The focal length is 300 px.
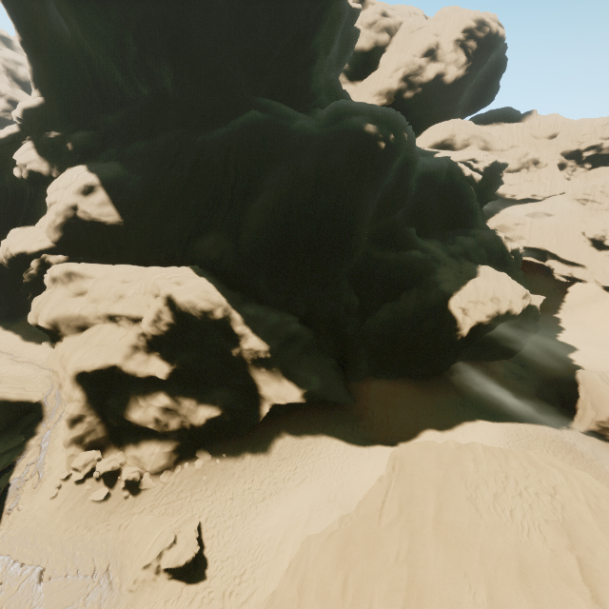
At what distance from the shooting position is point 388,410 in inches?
1144

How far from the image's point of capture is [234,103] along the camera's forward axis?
3669 centimetres

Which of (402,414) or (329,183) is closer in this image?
(402,414)

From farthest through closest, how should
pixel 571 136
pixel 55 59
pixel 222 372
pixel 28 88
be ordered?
pixel 28 88 > pixel 571 136 > pixel 55 59 > pixel 222 372

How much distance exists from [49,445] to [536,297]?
159 ft

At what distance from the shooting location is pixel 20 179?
34.2 m

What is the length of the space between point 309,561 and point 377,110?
1582 inches

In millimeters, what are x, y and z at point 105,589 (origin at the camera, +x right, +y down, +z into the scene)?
(-10419, 14895, 15914)

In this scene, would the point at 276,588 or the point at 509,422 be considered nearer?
the point at 276,588

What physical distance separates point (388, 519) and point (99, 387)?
69.4 feet

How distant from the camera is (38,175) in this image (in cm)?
3388

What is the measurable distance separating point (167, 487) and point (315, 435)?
38.9ft

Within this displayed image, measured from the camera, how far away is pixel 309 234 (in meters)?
31.2

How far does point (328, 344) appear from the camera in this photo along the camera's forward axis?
110ft

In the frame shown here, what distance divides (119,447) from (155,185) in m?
26.7

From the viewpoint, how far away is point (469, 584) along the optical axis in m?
9.08

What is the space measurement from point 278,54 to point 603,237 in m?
58.5

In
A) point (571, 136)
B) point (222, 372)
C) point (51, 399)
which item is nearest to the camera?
point (222, 372)

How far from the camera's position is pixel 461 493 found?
11164mm

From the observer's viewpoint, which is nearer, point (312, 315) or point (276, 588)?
point (276, 588)

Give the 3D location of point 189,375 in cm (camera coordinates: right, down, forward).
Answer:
(-918, 567, 2438)

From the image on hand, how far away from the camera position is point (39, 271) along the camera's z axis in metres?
31.4

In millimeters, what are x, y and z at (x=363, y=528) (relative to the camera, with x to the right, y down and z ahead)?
(2330, 8780, 11930)
